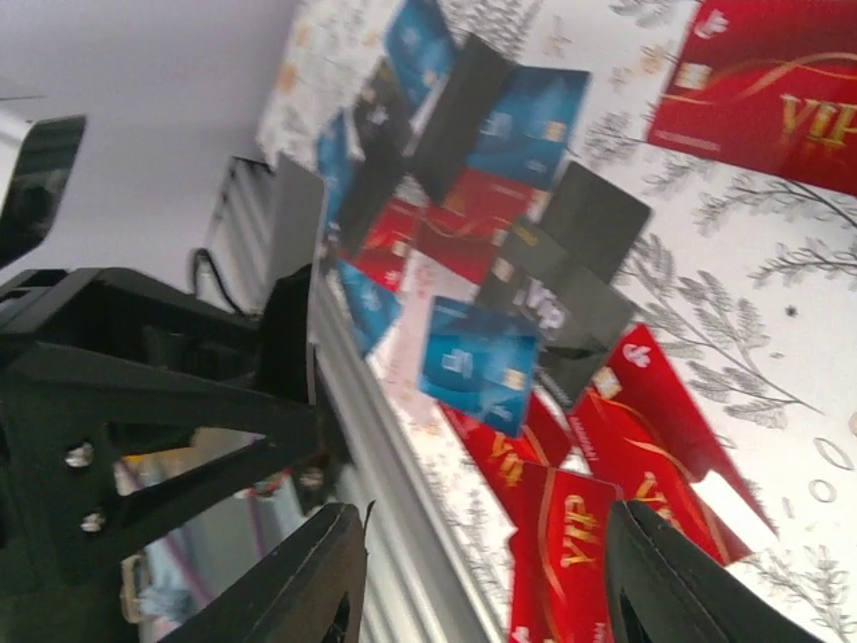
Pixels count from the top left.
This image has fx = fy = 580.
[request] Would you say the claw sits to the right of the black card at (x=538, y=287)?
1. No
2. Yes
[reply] 1. No
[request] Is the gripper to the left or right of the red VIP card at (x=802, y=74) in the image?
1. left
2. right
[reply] 1. left
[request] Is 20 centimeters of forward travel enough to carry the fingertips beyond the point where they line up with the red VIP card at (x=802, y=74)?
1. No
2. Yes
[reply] 2. Yes
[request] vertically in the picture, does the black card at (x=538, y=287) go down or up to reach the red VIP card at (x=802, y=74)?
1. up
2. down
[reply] 1. up
